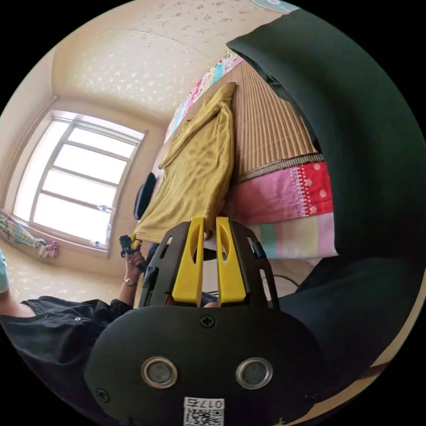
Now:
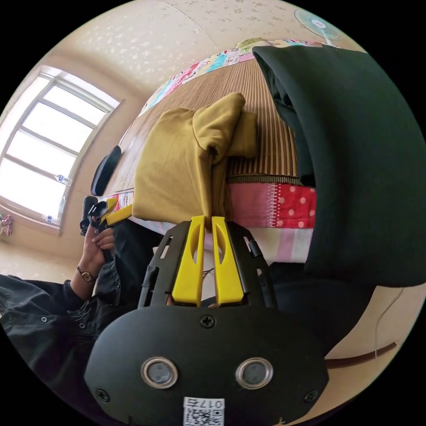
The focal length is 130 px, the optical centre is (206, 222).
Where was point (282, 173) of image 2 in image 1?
[301, 153]
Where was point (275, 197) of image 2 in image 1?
[301, 181]
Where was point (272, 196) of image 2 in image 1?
[297, 180]
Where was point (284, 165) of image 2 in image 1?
[301, 145]
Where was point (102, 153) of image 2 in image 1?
[139, 181]
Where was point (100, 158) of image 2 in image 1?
[138, 186]
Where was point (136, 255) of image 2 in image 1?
hidden
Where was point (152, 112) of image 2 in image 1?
[175, 136]
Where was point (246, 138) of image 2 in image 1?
moved
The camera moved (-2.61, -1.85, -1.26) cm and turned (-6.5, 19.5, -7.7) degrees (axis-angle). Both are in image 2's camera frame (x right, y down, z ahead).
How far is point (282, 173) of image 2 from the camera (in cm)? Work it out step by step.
In image 1: (301, 153)
Lens distortion: too large to triangulate
Depth ≈ 16.8 cm
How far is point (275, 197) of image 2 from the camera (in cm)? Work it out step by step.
In image 1: (301, 181)
Lens distortion: too large to triangulate
Depth ≈ 17.3 cm
